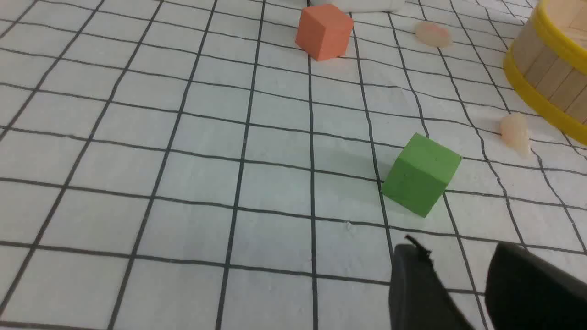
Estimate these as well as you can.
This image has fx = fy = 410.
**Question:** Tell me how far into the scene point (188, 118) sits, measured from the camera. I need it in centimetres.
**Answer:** approximately 29.5cm

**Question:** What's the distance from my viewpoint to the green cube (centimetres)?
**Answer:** approximately 25.5cm

